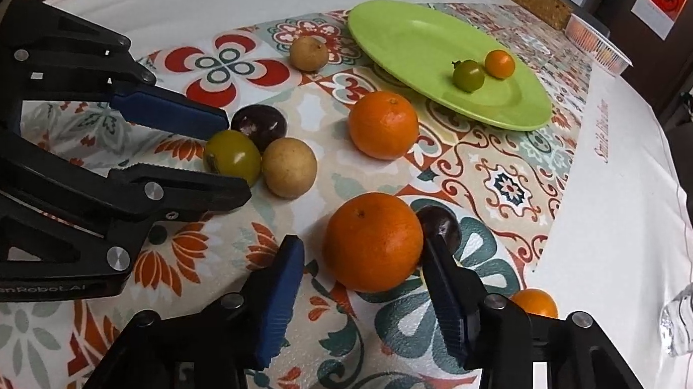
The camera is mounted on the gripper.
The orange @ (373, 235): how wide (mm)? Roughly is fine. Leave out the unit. 36
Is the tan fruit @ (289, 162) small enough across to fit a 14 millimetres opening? no
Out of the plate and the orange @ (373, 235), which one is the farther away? plate
